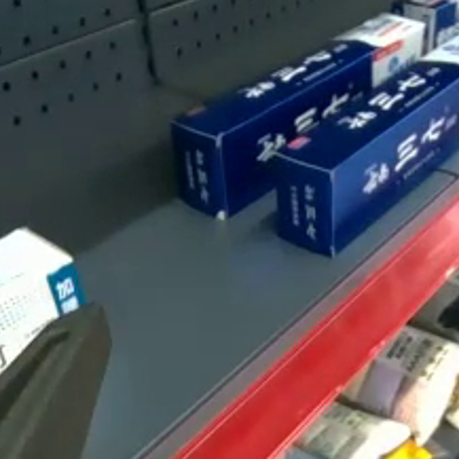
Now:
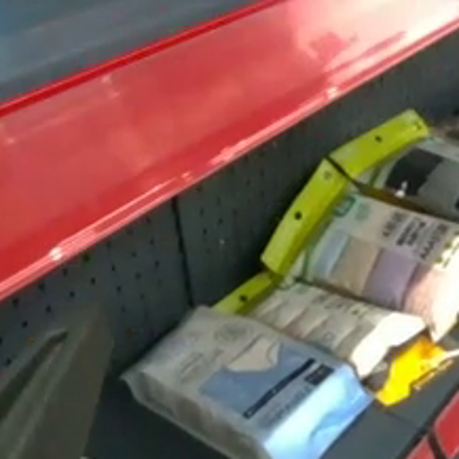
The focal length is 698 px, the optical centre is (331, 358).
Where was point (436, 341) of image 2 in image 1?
[421, 445]
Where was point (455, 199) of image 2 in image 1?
[438, 315]
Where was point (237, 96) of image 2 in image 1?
[266, 433]
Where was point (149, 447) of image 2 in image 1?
out of view
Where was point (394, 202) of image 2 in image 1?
hidden
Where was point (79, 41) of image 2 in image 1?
[169, 439]
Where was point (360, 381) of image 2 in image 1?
out of view
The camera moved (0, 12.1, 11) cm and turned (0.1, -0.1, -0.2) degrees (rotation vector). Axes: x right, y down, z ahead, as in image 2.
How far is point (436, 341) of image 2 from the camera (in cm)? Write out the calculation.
Same point in image 1: (421, 445)
Lens distortion: small
Without the rotation = (421, 445) rotated by (-0.1, 0.1, 0.2) degrees = (422, 447)
Disparity in y = 447 - 341 = 106 px
Pixels from centre = 447 - 358 = 89 px
Depth = (focal length * move down - pixels from centre * move ahead) / disparity = (698 * 12.1 - 89 * 11) / 106 = (8445.8 - 979) / 106 = 7466.8 / 106 = 70.4 cm
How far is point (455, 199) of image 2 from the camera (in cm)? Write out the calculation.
Same point in image 1: (438, 315)
Lens distortion: small
Without the rotation = (438, 315) rotated by (-0.1, 0.1, 0.2) degrees = (439, 317)
Disparity in y = 317 - 199 = 118 px
Pixels from centre = 317 - 358 = -41 px
Depth = (focal length * move down - pixels from centre * move ahead) / disparity = (698 * 12.1 - (-41) * 11) / 118 = (8445.8 - (-451)) / 118 = 8896.8 / 118 = 75.4 cm
